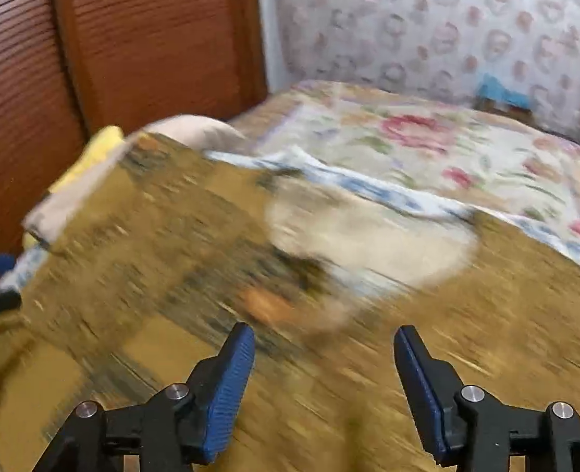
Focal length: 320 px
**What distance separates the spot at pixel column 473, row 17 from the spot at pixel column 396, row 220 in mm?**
1819mm

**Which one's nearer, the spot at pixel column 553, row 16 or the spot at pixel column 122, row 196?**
The spot at pixel column 122, row 196

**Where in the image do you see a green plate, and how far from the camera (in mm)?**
I can't see the green plate here.

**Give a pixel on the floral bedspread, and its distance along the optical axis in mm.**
column 436, row 152, 865mm

